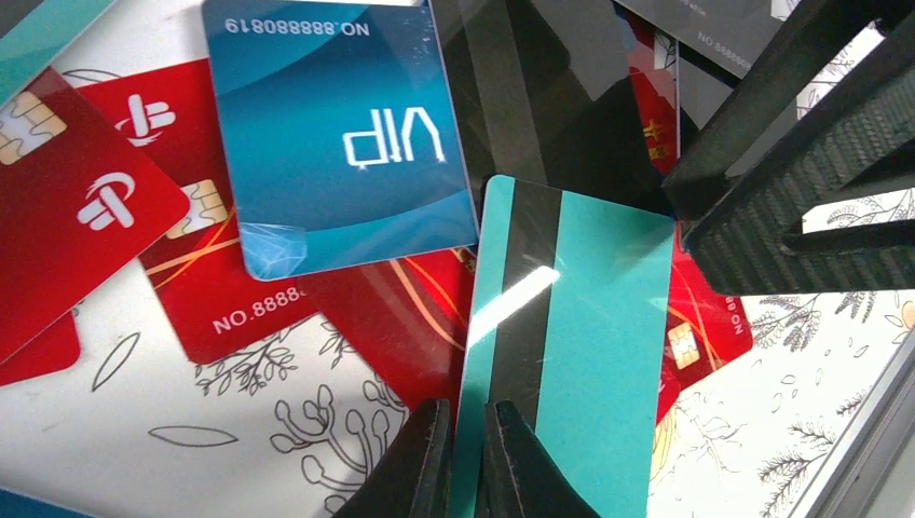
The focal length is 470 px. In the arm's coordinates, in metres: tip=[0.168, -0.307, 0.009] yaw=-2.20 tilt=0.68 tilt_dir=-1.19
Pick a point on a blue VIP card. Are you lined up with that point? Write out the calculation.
Blue VIP card: at (347, 172)
Going straight down, the gripper lands at: (464, 424)
Offset right in the image ≈ -0.025 m
Offset up in the image ≈ 0.051 m
Image right, in the arm's axes = (cos(yaw), sin(yaw)) = (cos(-2.20), sin(-2.20)) = (-0.589, -0.808)
Image up, in the arm's axes = (-sin(yaw), cos(yaw)) = (0.808, -0.589)
Move = offset right * image right + offset up * image up = -0.025 * (-0.589, -0.808) + 0.051 * (0.808, -0.589) = (0.056, -0.010) m
Target = tip + move = (0.168, -0.307) + (0.056, -0.010) = (0.224, -0.317) m
Length of the move = sqrt(0.056^2 + (-0.010)^2) = 0.057 m
Lined up (within 0.02 m)? 0.057 >= 0.02, so no
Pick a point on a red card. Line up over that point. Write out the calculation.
Red card: at (90, 204)
Going straight down, the gripper lands at: (464, 424)
Offset right in the image ≈ -0.068 m
Offset up in the image ≈ 0.042 m
Image right, in the arm's axes = (cos(yaw), sin(yaw)) = (cos(-2.20), sin(-2.20)) = (-0.589, -0.808)
Image up, in the arm's axes = (-sin(yaw), cos(yaw)) = (0.808, -0.589)
Move = offset right * image right + offset up * image up = -0.068 * (-0.589, -0.808) + 0.042 * (0.808, -0.589) = (0.074, 0.030) m
Target = tip + move = (0.168, -0.307) + (0.074, 0.030) = (0.242, -0.277) m
Length of the move = sqrt(0.074^2 + 0.030^2) = 0.080 m
Lined up already (within 0.02 m)? 0.080 >= 0.02, so no
